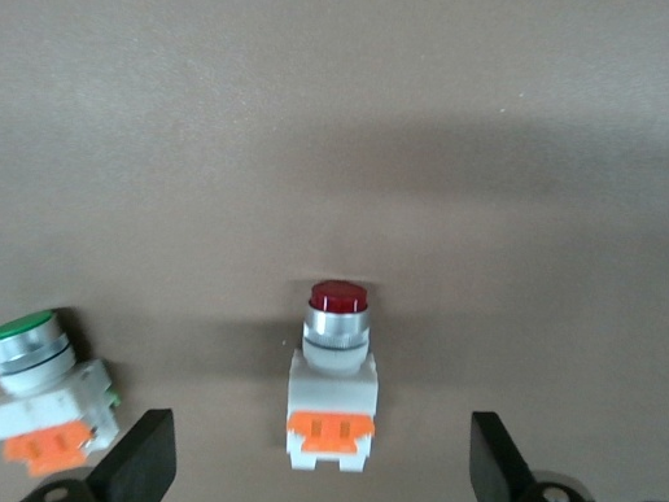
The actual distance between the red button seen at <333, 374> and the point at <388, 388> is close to 4.2 cm.
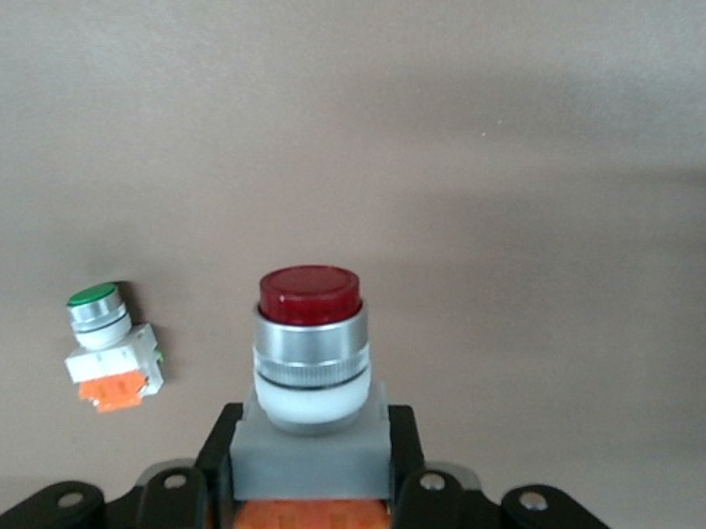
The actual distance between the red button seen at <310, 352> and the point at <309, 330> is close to 0.5 cm.
